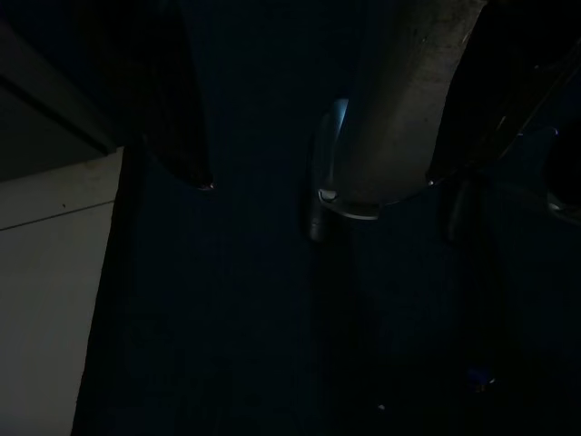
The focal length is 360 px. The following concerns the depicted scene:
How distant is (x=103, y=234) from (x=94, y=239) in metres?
0.020

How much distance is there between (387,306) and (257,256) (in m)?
0.255

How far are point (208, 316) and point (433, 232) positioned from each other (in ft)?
1.466

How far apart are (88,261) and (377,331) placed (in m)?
0.571

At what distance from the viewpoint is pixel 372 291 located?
0.659m

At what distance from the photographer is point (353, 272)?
0.664 metres

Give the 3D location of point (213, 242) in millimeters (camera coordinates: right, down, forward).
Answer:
(-147, 36, 689)

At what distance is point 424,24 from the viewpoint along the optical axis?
0.101 meters

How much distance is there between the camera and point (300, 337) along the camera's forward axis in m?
0.654

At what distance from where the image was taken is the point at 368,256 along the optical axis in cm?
66.8

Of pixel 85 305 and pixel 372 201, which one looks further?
pixel 85 305

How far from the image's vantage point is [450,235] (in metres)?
0.669

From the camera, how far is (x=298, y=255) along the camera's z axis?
26.51 inches

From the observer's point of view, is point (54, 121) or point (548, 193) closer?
point (548, 193)

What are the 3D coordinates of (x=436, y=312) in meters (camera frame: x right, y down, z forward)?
(0.264, 0.161, 0.651)

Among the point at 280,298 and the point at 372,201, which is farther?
the point at 280,298

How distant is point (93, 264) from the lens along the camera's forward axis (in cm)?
70.2

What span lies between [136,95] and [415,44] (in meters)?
0.082

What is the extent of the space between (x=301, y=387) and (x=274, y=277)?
0.203 m

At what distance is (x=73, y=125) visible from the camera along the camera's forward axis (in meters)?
0.639

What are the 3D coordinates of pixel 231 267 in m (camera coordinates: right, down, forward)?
(-0.111, 0.082, 0.678)
